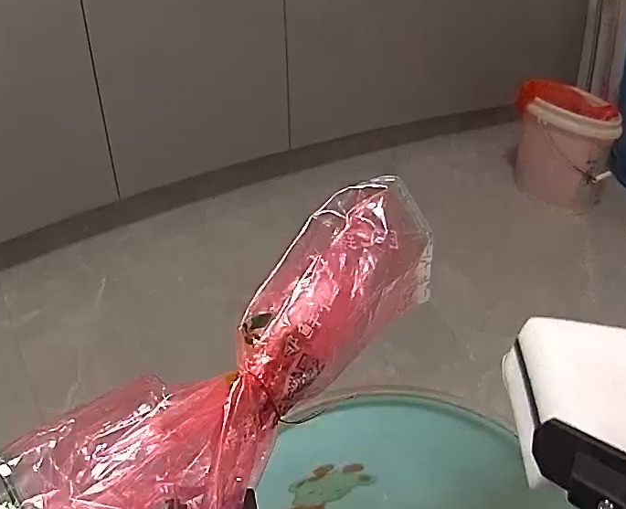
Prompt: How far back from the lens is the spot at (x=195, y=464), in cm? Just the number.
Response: 10.8

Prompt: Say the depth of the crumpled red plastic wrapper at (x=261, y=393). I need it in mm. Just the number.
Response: 124

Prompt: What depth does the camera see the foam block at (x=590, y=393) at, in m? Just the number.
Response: 0.162

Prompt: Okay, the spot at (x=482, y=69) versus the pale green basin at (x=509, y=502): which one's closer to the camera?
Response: pale green basin at (x=509, y=502)

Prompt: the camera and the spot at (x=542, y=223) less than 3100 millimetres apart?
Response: yes

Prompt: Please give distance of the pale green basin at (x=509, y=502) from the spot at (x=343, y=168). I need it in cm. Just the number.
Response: 115.4

